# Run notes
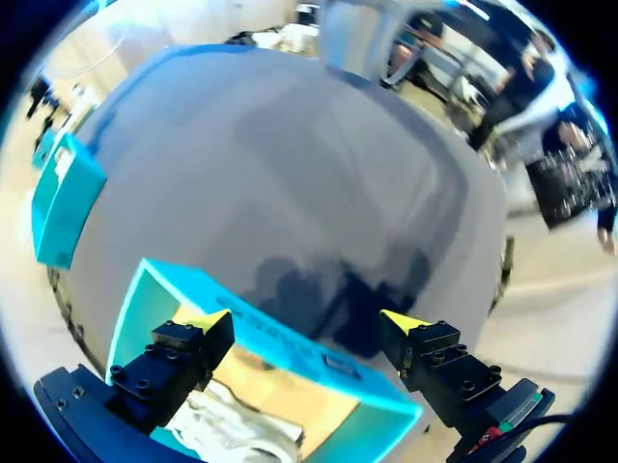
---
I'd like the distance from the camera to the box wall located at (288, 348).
0.206 m.
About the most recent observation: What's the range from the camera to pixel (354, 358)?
0.289 m.
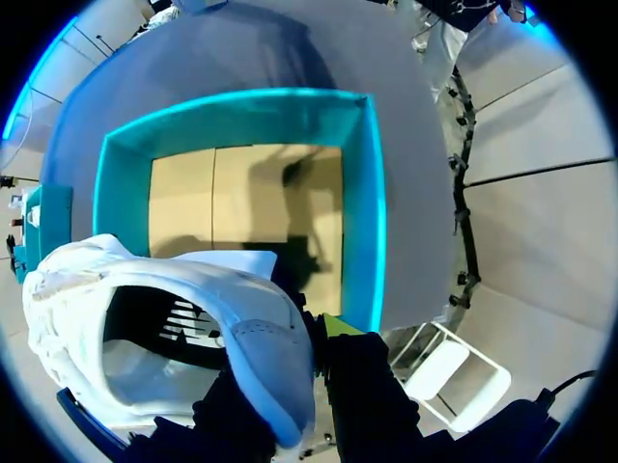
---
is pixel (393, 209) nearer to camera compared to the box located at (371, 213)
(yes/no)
No.
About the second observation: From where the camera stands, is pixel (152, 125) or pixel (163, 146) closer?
Pixel (152, 125).
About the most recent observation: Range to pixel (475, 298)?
1.019 m.
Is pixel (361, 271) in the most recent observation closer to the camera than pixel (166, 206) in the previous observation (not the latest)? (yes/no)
Yes.
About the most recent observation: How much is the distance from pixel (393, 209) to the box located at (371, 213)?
0.154 m.
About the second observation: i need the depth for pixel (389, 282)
0.333 m.
